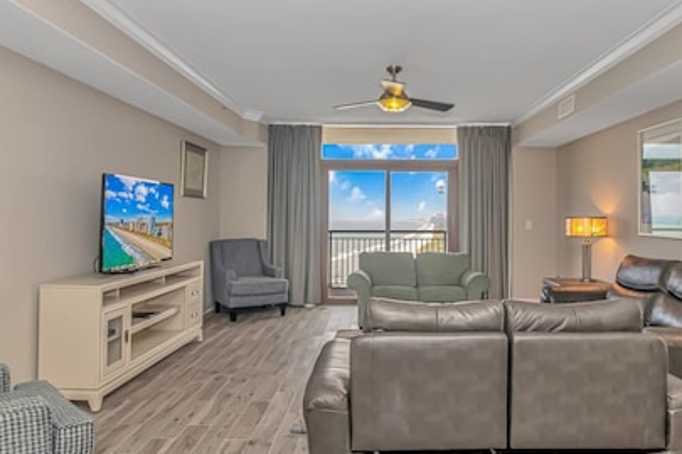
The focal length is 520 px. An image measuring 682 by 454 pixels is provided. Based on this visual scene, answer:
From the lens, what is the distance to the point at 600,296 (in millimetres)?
5066

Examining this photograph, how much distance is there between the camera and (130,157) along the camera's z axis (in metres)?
4.89

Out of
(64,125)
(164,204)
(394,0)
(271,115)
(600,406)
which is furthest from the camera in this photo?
(271,115)

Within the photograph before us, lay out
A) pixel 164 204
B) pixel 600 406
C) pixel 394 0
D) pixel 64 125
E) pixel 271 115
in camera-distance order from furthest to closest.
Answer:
pixel 271 115 → pixel 164 204 → pixel 64 125 → pixel 394 0 → pixel 600 406

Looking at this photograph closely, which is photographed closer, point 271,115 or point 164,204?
point 164,204

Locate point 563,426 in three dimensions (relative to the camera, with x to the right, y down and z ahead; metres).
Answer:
(0.89, 0.79, 2.03)

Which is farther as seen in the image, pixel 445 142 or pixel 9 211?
pixel 445 142

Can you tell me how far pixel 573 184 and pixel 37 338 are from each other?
607 cm

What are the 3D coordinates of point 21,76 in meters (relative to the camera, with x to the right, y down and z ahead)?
(-2.03, -0.96, 3.39)

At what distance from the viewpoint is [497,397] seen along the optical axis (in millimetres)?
2052

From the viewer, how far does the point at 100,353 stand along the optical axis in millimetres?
3515

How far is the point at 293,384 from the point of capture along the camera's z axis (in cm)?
408

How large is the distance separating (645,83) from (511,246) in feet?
12.2

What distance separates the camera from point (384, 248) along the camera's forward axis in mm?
7743

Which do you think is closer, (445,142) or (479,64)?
(479,64)

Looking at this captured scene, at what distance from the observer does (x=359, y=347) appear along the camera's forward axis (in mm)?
2076

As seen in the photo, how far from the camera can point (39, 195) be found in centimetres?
362

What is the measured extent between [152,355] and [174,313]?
1.91 feet

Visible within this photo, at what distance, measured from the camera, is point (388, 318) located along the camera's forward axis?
7.17 feet

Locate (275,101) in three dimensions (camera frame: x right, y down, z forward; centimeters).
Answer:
(-74, -145, 599)

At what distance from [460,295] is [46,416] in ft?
14.9

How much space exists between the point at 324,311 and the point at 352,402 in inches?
194

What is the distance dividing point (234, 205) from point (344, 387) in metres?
5.55
